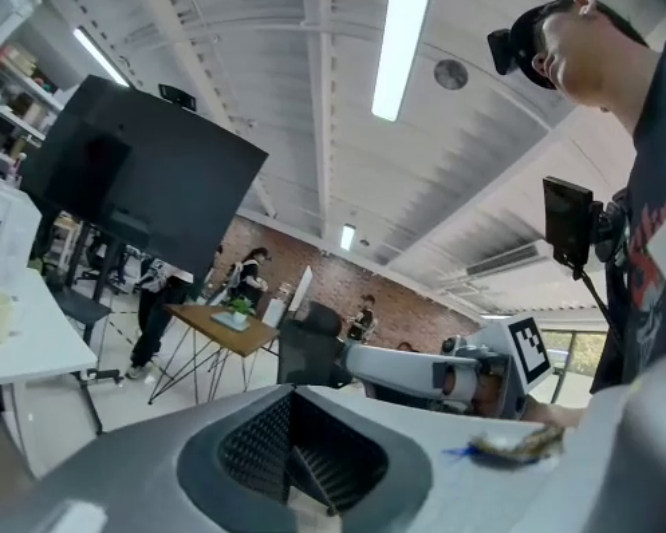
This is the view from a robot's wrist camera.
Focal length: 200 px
Please tell me the depth of point (189, 379) as seen from the camera.
(a) 1.36 metres
(b) 0.67 metres
a
Along the viewing direction, how far away is point (298, 356)?
(a) 1.96 metres
(b) 4.10 metres
(c) 0.94 metres
(d) 0.45 metres
c
Give an estimate of the distance between point (216, 330) and point (201, 340).
(a) 3.01 metres
(b) 5.75 metres
(c) 1.58 metres
c
distance from camera to point (461, 218)?
(a) 7.01 metres
(b) 2.48 metres
(c) 4.17 metres
(d) 1.48 metres
b
